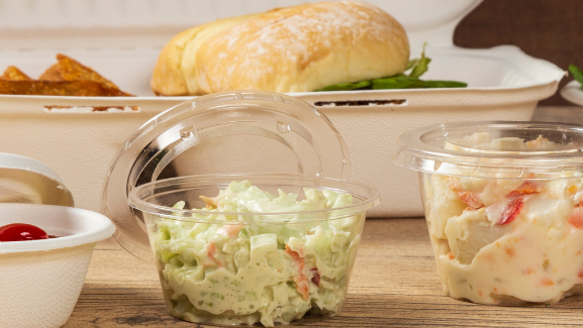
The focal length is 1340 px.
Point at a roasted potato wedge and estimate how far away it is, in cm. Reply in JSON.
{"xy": [76, 74], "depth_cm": 57.0}
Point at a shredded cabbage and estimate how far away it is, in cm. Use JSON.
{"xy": [256, 257], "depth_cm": 39.2}
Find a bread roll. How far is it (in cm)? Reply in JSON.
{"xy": [284, 49], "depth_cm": 51.3}
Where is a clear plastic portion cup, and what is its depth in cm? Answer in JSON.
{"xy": [240, 208], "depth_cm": 40.6}
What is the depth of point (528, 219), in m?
0.406
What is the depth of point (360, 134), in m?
0.498
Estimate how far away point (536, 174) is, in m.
0.408
